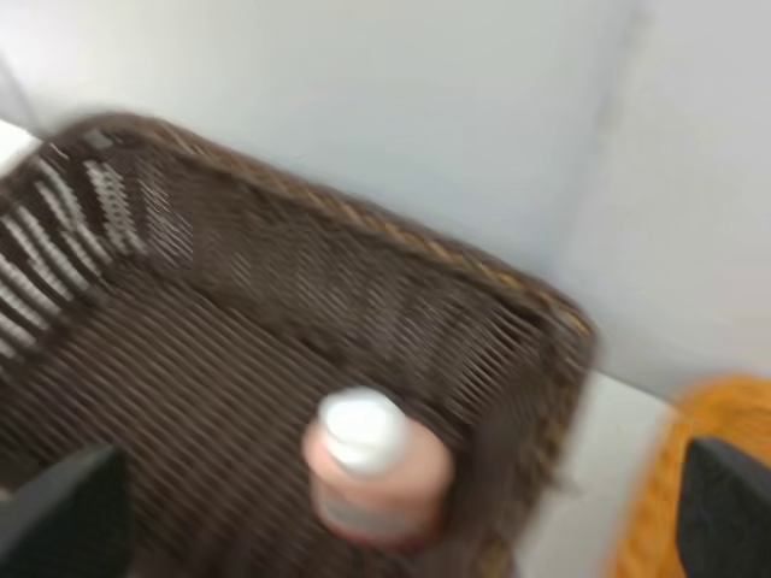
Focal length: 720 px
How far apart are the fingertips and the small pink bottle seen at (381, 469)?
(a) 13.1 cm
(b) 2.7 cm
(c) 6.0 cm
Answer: a
